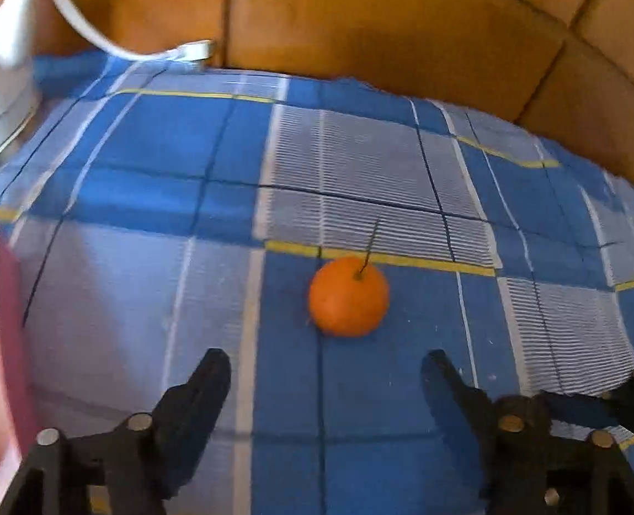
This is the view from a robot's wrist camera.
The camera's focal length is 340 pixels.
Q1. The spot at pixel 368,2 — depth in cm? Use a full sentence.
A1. By my estimate, the spot at pixel 368,2 is 27.4 cm from the camera.

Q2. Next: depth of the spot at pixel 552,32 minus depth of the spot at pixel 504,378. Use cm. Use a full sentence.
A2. Along the optical axis, the spot at pixel 552,32 is offset behind the spot at pixel 504,378 by 8.3 cm.

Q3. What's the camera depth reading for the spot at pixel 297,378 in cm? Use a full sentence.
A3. Seen from the camera, the spot at pixel 297,378 lies at a depth of 16.3 cm.

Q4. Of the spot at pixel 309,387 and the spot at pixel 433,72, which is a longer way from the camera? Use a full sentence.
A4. For the spot at pixel 309,387 versus the spot at pixel 433,72, the deeper object is the spot at pixel 433,72.

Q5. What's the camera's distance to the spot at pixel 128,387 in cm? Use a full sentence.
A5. The depth at the spot at pixel 128,387 is 14.0 cm.

